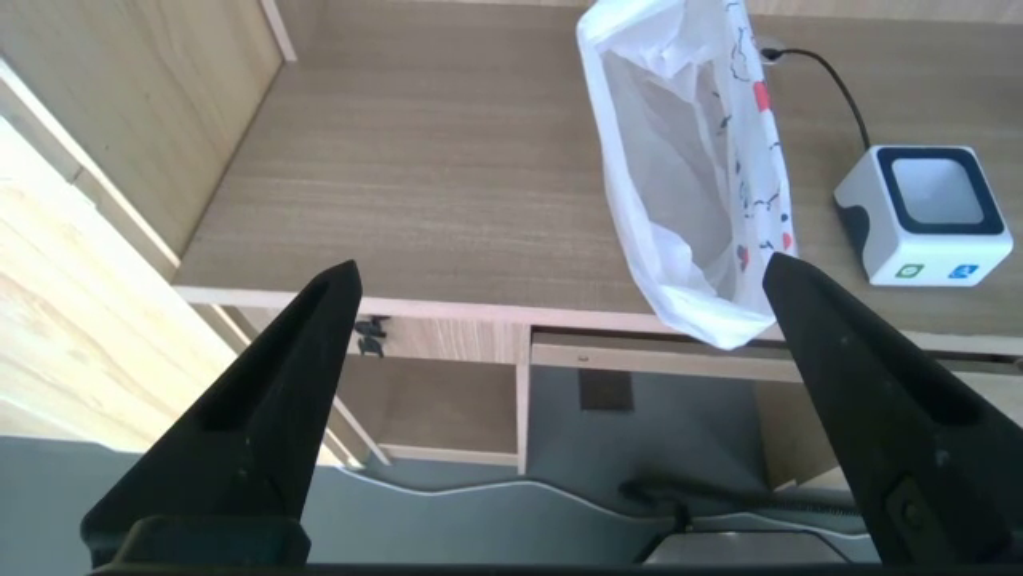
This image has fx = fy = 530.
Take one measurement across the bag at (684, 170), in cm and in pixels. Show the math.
Real size: about 13.0 cm
Endpoints: (606, 185), (781, 153)
Size in the image = sqrt((781 - 606)^2 + (185 - 153)^2) = 178 px
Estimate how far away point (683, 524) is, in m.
1.019
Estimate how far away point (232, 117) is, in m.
0.540
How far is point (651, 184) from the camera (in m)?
0.505
